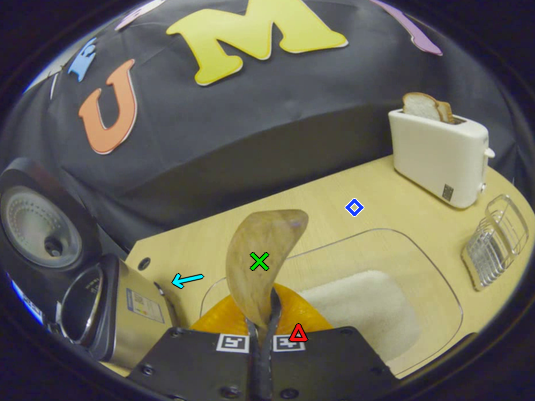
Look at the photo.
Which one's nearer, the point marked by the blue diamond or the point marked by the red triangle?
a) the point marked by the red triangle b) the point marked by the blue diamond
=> a
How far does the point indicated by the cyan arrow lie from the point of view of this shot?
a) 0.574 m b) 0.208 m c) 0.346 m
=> c
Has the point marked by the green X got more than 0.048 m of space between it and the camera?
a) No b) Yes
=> b
